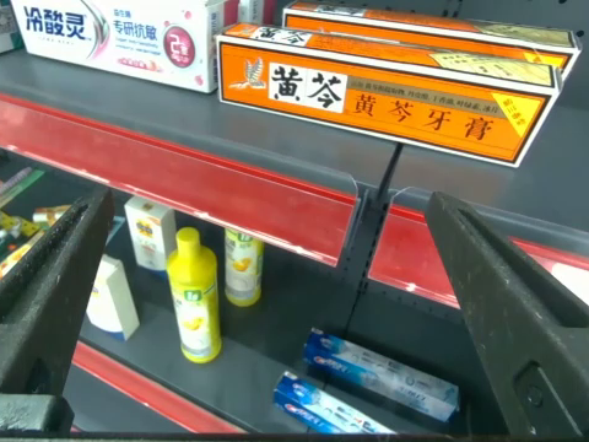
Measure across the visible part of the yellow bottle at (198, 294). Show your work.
Actual size ≈ 5.3 cm
Endpoints: (174, 296), (218, 293)
Apparent size = √((218 − 174)² + (296 − 293)²) = 44 px
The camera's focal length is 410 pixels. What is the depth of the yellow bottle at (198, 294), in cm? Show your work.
Depth = focal length × actual size ÷ apparent size = 410 × 5.3 ÷ 44 = 49.4 cm
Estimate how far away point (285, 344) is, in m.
0.60
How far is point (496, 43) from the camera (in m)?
0.26
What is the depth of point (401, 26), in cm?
27.5
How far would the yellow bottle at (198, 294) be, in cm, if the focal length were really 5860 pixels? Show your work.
Depth = focal length × actual size ÷ apparent size = 5860 × 5.3 ÷ 44 = 705.9 cm
